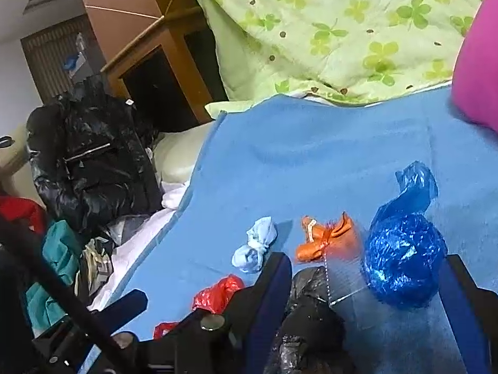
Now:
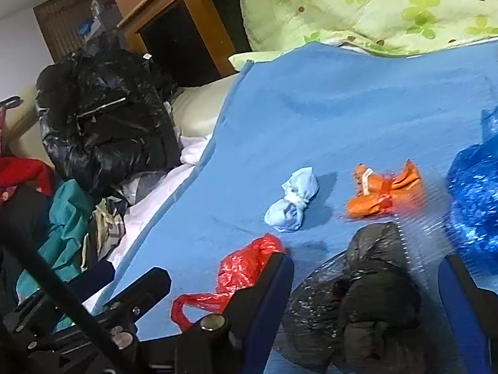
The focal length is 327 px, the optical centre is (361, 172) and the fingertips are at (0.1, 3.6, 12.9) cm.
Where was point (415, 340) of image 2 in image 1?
[335, 358]
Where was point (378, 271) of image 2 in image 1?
[307, 305]
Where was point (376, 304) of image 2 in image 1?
[304, 330]
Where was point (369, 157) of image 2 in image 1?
[321, 207]
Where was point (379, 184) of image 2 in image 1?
[321, 233]
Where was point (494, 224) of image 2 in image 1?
[397, 268]
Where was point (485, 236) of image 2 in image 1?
[390, 278]
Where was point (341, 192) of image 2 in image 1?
[295, 238]
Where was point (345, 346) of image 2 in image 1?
[280, 362]
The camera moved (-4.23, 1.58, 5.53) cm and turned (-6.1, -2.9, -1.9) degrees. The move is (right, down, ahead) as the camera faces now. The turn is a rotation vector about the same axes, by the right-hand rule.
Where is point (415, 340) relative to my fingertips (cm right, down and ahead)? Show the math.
Match in image 1: (335, 358)
Lens distortion: too large to triangulate
Depth by eye ≈ 16.3 cm
Right of the camera ≈ 3.0 cm
Down from the camera ≈ 9.3 cm
Offset = (right, down, depth) - fingertips = (3.0, 9.3, 16.3) - (0.1, 3.6, 12.9) = (2.9, 5.7, 3.4) cm
If I closed now, would that point be between the fingertips? no
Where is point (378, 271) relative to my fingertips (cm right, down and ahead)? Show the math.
Match in image 1: (307, 305)
Lens distortion: too large to triangulate
Depth by eye ≈ 19.2 cm
Right of the camera ≈ 1.0 cm
Down from the camera ≈ 6.0 cm
Offset = (right, down, depth) - fingertips = (1.0, 6.0, 19.2) - (0.1, 3.6, 12.9) = (0.9, 2.4, 6.3) cm
If I closed now, would that point be between the fingertips? no
